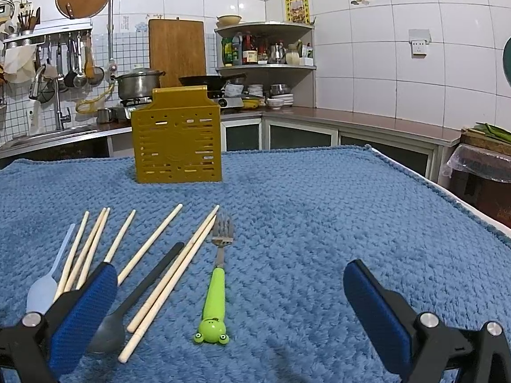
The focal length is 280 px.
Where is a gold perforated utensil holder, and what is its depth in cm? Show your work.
Pixel: (177, 137)
Edges: (132, 136), (220, 133)
Apparent span = √((220 − 132)² + (136 − 133)²) = 88 px
Actual span ≈ 15.0 cm
Distance from the camera = focal length × actual span / apparent span = 280 × 15.0 / 88 = 47.7 cm
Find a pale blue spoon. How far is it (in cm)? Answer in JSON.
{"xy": [43, 292], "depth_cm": 18.5}
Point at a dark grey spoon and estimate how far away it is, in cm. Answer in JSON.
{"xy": [117, 317], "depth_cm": 17.7}
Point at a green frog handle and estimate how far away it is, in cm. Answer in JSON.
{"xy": [216, 299], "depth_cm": 19.4}
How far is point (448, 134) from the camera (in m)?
0.927
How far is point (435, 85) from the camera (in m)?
1.149
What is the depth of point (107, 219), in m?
0.340
